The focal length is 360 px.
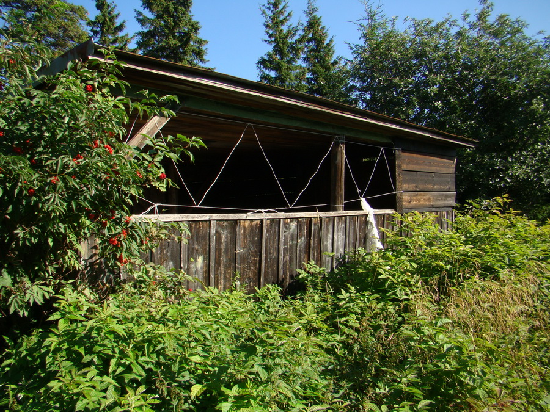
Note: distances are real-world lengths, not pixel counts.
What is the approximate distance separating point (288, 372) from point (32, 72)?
89.3 inches

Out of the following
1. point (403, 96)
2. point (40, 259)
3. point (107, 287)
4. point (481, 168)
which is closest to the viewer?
point (40, 259)

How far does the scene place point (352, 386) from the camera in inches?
93.8

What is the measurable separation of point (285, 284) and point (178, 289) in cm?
177

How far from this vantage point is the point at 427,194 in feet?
23.2

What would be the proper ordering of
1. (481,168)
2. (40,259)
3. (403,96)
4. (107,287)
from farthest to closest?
(403,96) → (481,168) → (107,287) → (40,259)

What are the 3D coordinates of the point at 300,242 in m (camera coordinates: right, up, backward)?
(0.31, -0.44, -4.39)

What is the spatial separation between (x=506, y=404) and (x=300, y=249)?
2690 millimetres

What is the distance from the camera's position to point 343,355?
2.58 m

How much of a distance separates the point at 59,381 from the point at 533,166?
15.0 meters

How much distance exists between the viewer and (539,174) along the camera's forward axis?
12.6 metres

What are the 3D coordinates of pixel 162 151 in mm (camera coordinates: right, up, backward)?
(-790, 383, -2557)

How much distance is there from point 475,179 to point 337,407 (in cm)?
1360

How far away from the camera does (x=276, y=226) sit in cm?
413

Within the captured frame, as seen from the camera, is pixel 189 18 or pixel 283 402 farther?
pixel 189 18

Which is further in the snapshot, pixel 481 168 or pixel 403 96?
pixel 403 96

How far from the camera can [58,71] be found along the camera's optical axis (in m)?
2.75

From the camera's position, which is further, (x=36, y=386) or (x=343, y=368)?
(x=343, y=368)

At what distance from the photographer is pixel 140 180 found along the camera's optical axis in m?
2.39

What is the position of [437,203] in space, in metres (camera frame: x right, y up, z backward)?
(3.33, 0.05, -7.41)

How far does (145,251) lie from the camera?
2705 mm

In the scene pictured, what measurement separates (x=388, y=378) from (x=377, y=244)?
2.76m

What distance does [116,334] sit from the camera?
1.96 metres
